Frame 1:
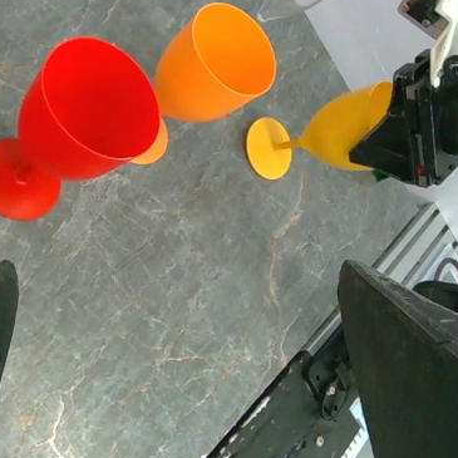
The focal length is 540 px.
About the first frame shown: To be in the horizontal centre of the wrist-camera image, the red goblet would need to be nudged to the right.
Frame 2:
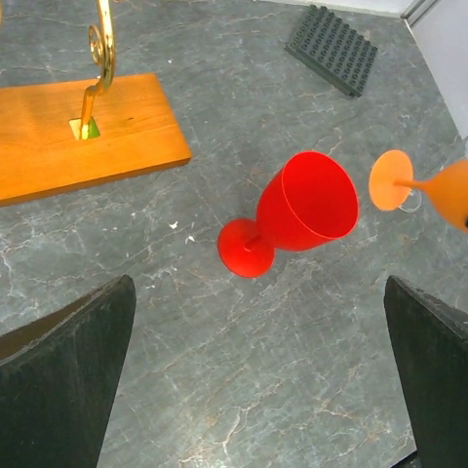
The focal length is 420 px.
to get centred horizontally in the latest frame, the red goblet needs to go left.
